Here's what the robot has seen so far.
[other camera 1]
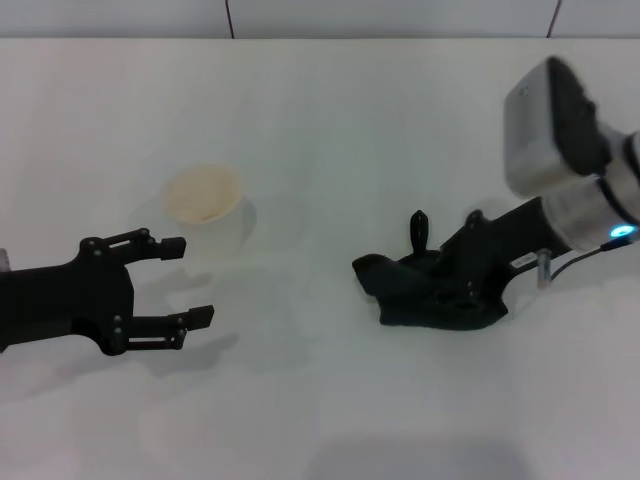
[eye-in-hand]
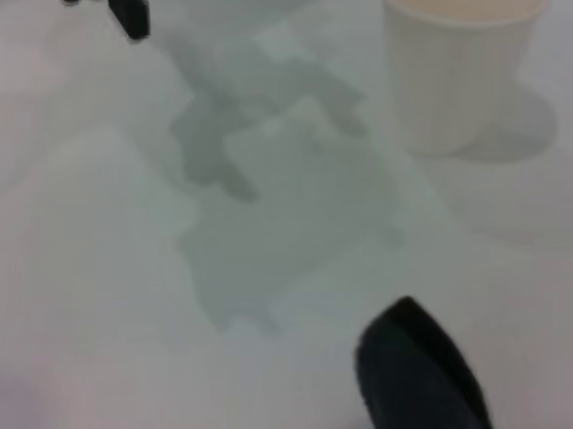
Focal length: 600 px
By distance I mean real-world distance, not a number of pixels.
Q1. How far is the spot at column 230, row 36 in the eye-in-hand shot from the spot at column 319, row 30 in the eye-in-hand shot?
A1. The distance is about 0.059 m.

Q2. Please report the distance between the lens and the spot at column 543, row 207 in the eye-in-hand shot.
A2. About 0.302 m.

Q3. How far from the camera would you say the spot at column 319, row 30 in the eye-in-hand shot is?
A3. Looks like 0.402 m.

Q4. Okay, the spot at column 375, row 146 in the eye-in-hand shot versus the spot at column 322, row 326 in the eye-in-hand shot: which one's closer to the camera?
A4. Going with the spot at column 322, row 326 in the eye-in-hand shot.

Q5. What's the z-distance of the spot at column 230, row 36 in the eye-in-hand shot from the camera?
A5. I'd say 0.403 m.

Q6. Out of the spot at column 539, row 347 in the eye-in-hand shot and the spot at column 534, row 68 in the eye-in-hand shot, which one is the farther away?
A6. The farther one is the spot at column 534, row 68 in the eye-in-hand shot.

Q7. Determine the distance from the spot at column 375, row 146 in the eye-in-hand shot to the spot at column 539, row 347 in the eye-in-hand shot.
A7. Somewhere around 0.135 m.

